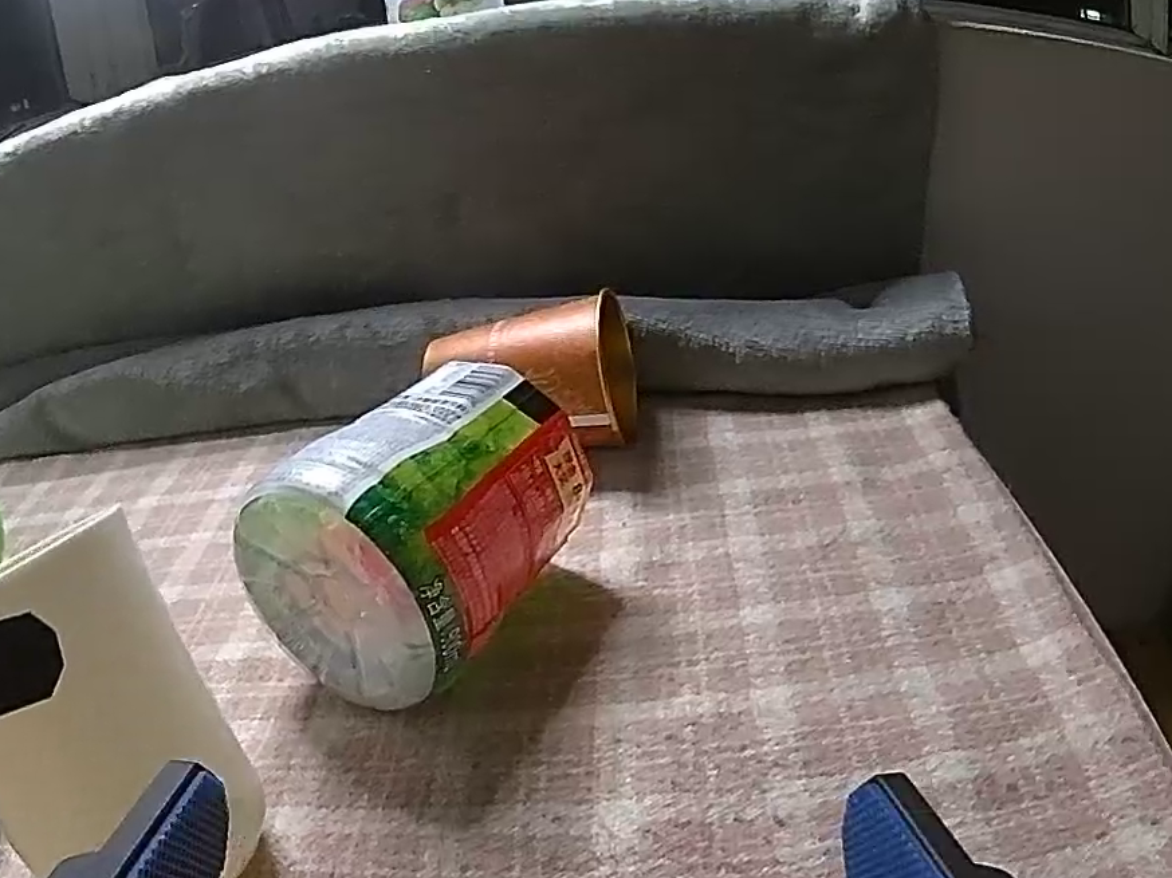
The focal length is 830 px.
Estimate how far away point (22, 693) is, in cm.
14.0
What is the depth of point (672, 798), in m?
0.21
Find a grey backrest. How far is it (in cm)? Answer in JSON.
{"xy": [390, 173], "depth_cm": 38.4}
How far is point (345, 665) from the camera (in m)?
0.24
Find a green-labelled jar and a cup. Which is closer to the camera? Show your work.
Green-labelled jar: pixel (416, 548), depth: about 21.3 cm
Cup: pixel (94, 669), depth: about 16.7 cm
Depths: 16.7 < 21.3
Answer: cup
